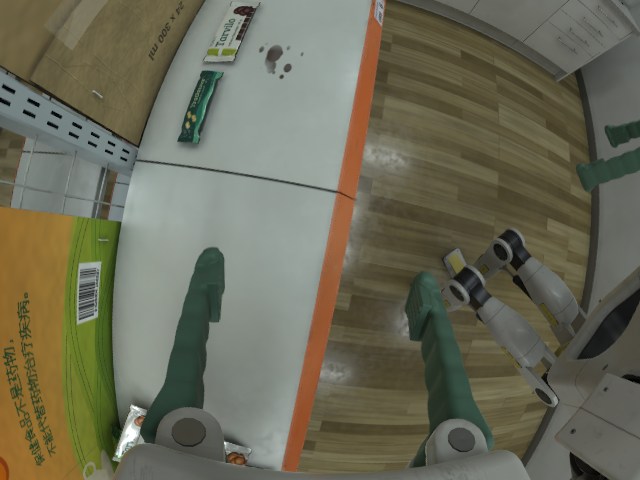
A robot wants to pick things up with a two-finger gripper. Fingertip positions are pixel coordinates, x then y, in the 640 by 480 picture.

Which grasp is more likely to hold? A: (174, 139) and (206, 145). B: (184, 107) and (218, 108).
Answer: B

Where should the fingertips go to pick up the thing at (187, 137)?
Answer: [[185, 104], [219, 106]]

